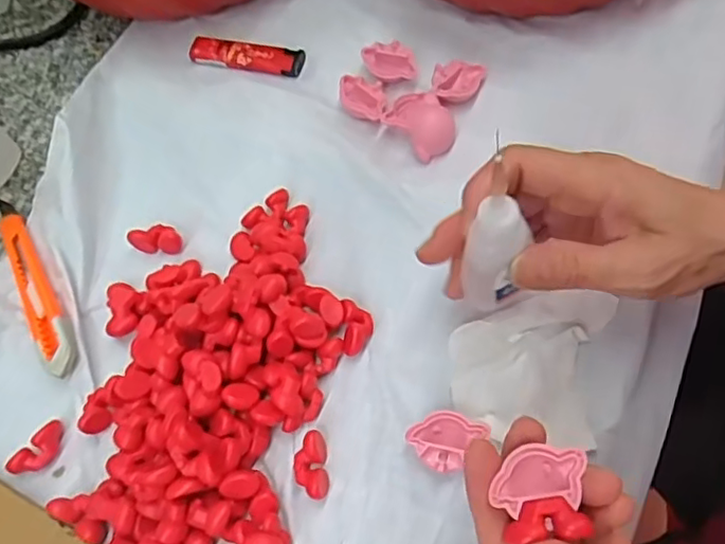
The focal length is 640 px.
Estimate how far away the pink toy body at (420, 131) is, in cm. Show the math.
Endpoints: (397, 97), (449, 150)
Actual span ~ 4.4 cm
Span in the image = sqrt((449 - 397)**2 + (150 - 97)**2) = 74 px
Distance from the camera = focal length * actual span / span in the image = 640 * 4.4 / 74 = 38.1 cm
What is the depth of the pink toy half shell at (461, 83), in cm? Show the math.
Endpoints: (431, 79), (485, 79)
Actual span ~ 3.3 cm
Span in the image = 485 - 431 = 54 px
Distance from the camera = focal length * actual span / span in the image = 640 * 3.3 / 54 = 39.1 cm
